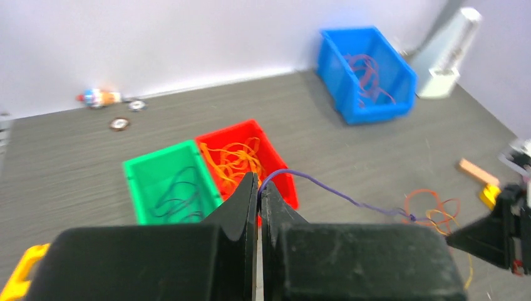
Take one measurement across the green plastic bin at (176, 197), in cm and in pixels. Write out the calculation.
True size ≈ 12.1 cm
Edges: (132, 201), (210, 175)
Size in pixels = √((210 − 132)² + (201 − 175)²) = 82 px
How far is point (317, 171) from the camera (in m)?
0.551
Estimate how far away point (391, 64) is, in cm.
64.4
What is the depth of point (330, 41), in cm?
64.1
